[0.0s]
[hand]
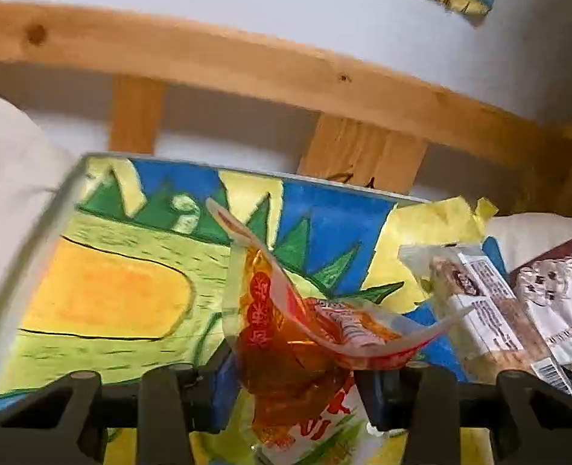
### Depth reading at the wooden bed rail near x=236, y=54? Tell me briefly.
0.367 m from the camera.

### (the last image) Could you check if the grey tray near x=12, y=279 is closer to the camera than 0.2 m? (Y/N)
N.

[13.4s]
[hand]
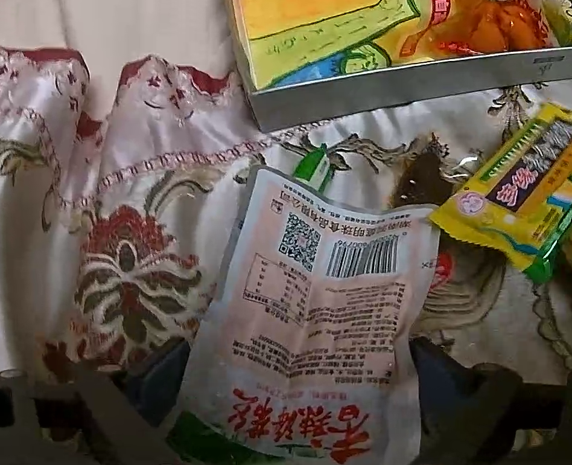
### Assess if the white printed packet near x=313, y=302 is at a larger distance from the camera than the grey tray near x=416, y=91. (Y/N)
N.

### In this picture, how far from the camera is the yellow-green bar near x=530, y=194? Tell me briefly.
About 0.168 m.

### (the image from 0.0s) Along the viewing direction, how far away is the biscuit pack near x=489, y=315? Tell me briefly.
The camera is 0.193 m from the biscuit pack near x=489, y=315.

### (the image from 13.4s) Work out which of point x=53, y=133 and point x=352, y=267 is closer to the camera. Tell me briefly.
Going with point x=352, y=267.

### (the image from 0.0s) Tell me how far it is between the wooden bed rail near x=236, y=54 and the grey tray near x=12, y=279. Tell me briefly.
They're about 0.256 m apart.

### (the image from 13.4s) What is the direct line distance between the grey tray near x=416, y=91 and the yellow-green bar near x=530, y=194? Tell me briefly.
Roughly 0.104 m in a straight line.

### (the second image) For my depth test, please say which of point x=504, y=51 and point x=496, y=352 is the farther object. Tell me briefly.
Point x=504, y=51, I'd say.

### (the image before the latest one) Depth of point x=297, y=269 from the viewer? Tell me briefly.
Roughly 0.346 m.

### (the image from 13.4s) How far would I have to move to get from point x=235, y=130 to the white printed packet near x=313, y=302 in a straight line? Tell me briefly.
They're about 0.125 m apart.

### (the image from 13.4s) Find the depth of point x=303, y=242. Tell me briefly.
Roughly 0.189 m.

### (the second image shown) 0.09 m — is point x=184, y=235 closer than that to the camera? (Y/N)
N.

